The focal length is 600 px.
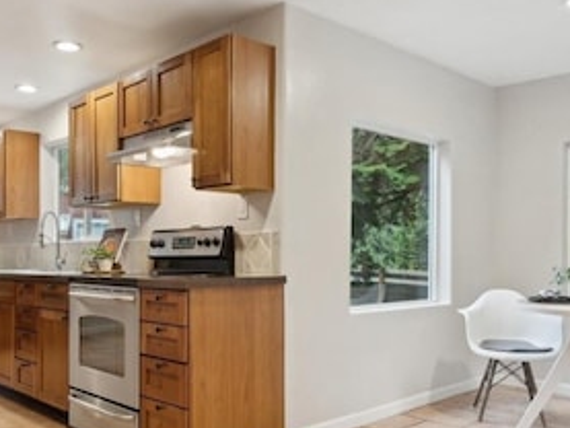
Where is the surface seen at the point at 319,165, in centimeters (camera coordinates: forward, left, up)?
(347, -19, 26)

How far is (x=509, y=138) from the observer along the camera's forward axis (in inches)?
196

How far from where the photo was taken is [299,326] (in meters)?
3.28

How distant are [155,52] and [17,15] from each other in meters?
0.92

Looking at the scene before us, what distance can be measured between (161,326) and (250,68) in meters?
1.43

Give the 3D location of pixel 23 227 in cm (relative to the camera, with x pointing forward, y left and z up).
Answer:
(568, 255, -14)

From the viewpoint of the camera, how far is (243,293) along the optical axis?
9.88 ft

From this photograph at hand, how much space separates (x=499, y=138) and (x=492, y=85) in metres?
0.42

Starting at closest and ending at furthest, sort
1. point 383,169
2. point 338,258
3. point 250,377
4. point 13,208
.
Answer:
point 250,377 → point 338,258 → point 383,169 → point 13,208

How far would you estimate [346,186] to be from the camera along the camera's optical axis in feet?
11.9

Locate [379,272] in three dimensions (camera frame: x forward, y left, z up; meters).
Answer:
(4.09, -0.63, -0.41)

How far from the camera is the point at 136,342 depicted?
2.99 metres

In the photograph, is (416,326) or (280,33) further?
(416,326)

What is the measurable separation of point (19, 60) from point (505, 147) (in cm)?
373

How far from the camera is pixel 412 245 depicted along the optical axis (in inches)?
175

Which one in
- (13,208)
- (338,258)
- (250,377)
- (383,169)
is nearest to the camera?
(250,377)

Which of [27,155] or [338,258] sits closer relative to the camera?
[338,258]

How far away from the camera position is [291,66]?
3.35 m

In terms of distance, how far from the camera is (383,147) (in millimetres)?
4201

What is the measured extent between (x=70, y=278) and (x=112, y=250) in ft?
3.28

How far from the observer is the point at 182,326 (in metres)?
2.77

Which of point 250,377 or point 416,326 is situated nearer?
point 250,377

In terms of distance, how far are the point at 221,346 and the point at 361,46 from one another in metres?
2.05
